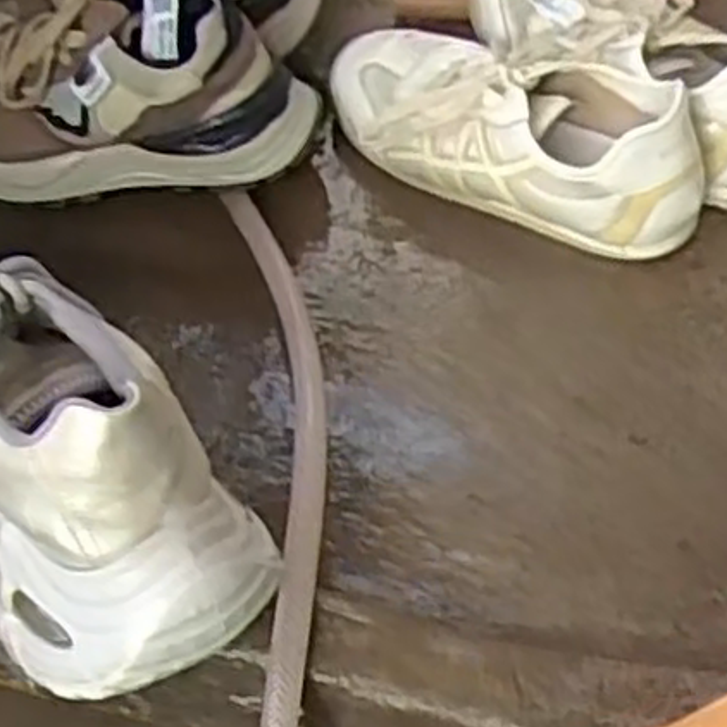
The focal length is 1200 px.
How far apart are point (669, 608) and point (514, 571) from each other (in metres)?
0.069

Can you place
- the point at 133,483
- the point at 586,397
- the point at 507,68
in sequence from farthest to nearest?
1. the point at 507,68
2. the point at 586,397
3. the point at 133,483

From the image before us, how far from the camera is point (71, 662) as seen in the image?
461mm

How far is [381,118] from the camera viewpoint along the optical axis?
71.1 cm

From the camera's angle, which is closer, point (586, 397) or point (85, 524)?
point (85, 524)

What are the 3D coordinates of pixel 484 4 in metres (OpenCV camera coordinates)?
(0.076, -0.226, 0.771)

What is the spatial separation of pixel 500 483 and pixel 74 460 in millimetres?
228

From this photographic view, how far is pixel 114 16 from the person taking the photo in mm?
656

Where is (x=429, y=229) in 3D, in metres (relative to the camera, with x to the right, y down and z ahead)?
(0.039, -0.079, 0.717)

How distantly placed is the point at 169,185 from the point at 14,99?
99mm

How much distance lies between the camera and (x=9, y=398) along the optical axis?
0.495 meters

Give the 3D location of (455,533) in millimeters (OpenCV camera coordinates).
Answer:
(43, 79, 557)

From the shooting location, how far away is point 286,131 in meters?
0.691

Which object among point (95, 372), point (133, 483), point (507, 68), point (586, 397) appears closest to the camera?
point (133, 483)

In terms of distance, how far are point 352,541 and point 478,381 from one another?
12.2 centimetres

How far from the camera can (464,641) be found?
0.512 metres

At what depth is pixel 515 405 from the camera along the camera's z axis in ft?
2.011

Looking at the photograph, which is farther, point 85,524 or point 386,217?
point 386,217

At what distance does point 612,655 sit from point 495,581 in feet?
0.204

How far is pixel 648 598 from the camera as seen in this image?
52.9cm

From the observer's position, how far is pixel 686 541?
550 mm

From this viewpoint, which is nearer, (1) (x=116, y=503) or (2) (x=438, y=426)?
(1) (x=116, y=503)

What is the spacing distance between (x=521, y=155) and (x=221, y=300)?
207 mm
